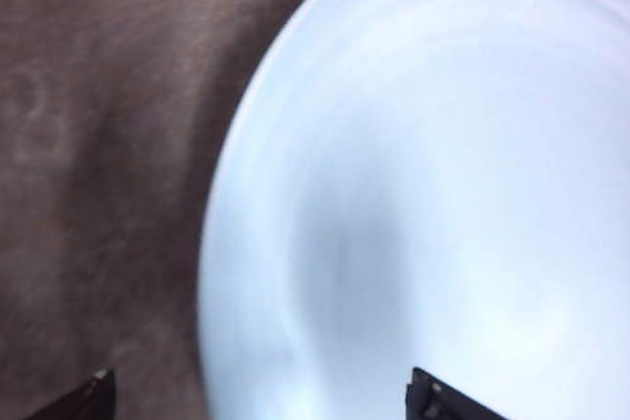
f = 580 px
[INFO] fingertip offset to the plate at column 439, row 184 (centimeters; use signs: + is right and down and forward): 5.1, -3.7, 5.1
